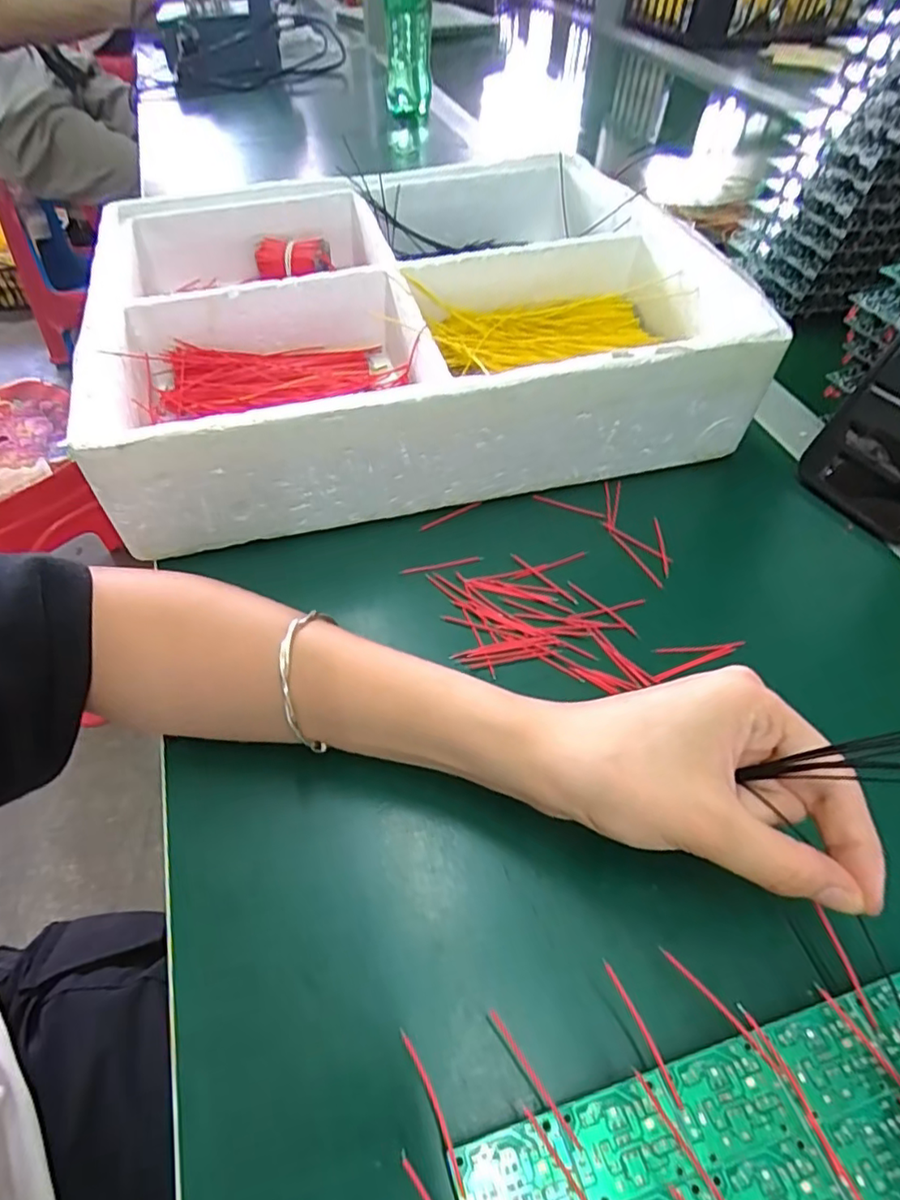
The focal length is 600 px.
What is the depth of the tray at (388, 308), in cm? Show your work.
Edges: (67, 443), (776, 312)
True size ≈ 49.3 cm
Size in pixels = √((776 − 67)² + (443 − 312)²) = 721 px
Depth = focal length × true size ÷ size in pixels = 600 × 49.3 ÷ 721 = 41.0 cm
